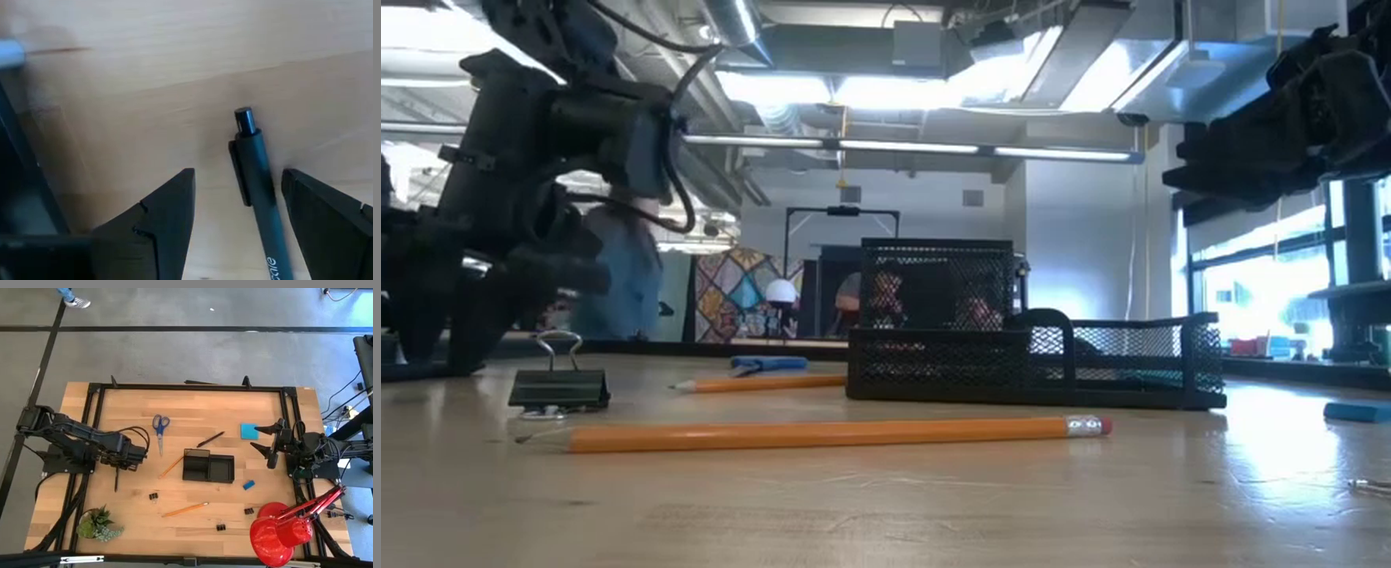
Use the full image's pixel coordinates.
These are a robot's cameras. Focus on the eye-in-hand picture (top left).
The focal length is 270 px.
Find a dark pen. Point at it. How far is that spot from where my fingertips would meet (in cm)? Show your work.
Where the fingertips would meet: at (233, 180), depth ≈ 11.0 cm
Dark pen: at (258, 188), depth ≈ 9.9 cm
Forward = object depth - fingertip depth = 9.9 - 11.0 = -1.1 cm
Right of the fingertips ≈ 0.8 cm
Down from the fingertips ≈ 0.1 cm
Straight-line distance = √(forward² + right² + down²) = √((-1.1)² + 0.8² + 0.1²) = 1.4 cm
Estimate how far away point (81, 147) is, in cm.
11.0
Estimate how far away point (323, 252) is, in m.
0.069
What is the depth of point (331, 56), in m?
0.080
